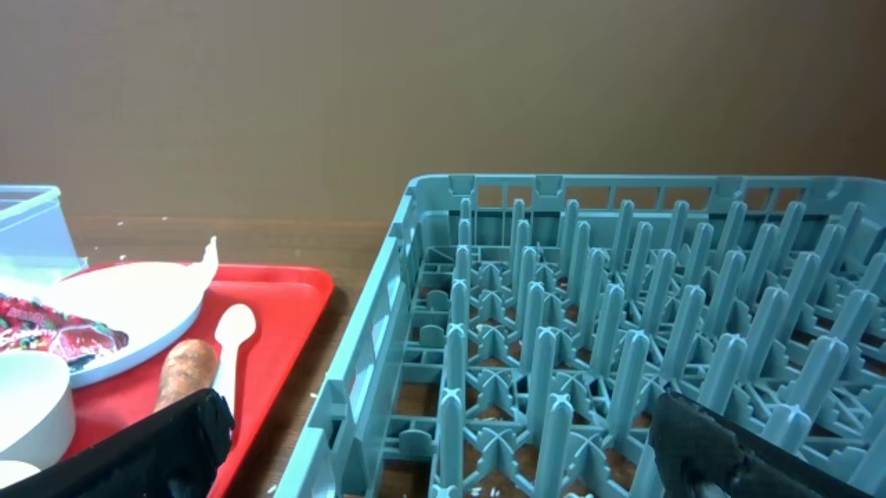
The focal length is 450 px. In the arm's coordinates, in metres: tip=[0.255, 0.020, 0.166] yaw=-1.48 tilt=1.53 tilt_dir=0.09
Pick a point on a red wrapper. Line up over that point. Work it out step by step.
Red wrapper: at (38, 329)
Spot straight below the gripper: below the image
Error right in the image ~ -0.336 m
Error up in the image ~ 0.226 m
Image right, in the arm's axes = (cos(yaw), sin(yaw)) = (cos(-1.48), sin(-1.48)) = (0.091, -0.996)
Image up, in the arm's axes = (-sin(yaw), cos(yaw)) = (0.996, 0.091)
Move = error right * image right + error up * image up = -0.336 * (0.091, -0.996) + 0.226 * (0.996, 0.091) = (0.195, 0.355) m
Goal = tip + move = (0.255, 0.020) + (0.195, 0.355) = (0.450, 0.375) m
Length of the move = sqrt(0.195**2 + 0.355**2) = 0.405 m
Lined up before moving (within 0.02 m)? 0.405 >= 0.02, so no
